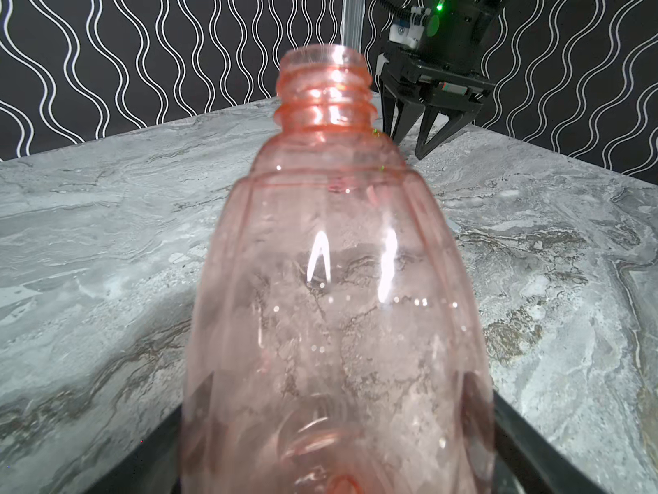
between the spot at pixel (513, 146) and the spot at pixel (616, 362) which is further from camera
the spot at pixel (513, 146)
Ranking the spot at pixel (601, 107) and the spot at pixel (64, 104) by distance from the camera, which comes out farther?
the spot at pixel (601, 107)
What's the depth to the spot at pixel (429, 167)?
38 cm
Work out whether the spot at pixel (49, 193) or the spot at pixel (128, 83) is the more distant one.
the spot at pixel (128, 83)
